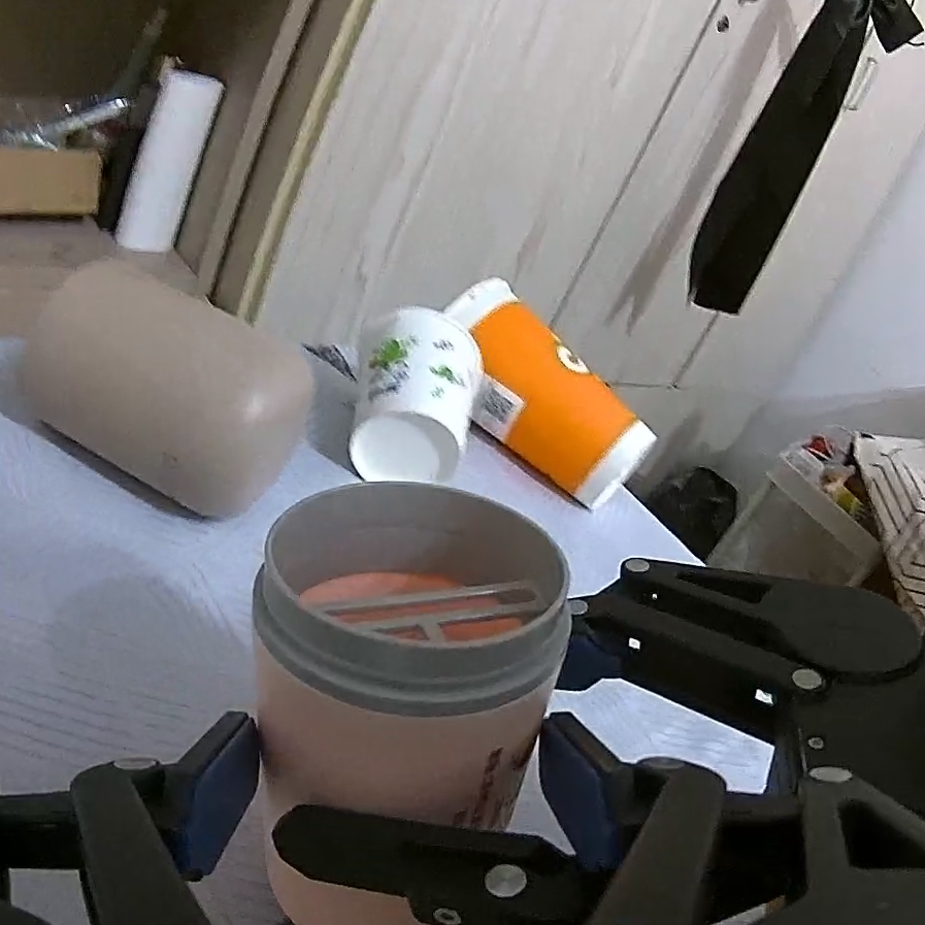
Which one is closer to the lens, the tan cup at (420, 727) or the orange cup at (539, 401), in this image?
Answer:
tan cup
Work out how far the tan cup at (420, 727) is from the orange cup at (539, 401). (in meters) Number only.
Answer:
0.332
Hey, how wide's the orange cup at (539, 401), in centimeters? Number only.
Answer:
6.8
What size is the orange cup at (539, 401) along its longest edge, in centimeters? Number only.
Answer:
14.2
